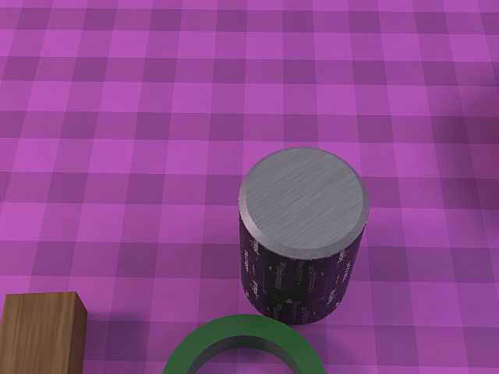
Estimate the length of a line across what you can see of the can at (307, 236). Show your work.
True size: about 7.0 cm
Edge pixels: (239, 236), (362, 236)
Apparent size = 362 - 239 = 123 px
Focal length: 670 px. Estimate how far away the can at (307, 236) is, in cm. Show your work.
Distance = focal length * true size / apparent size = 670 * 7.0 / 123 = 38.1 cm
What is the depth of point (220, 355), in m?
0.44
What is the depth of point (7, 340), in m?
0.41
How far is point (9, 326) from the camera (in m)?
0.41
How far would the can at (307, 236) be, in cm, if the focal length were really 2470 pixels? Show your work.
Distance = focal length * true size / apparent size = 2470 * 7.0 / 123 = 140.6 cm
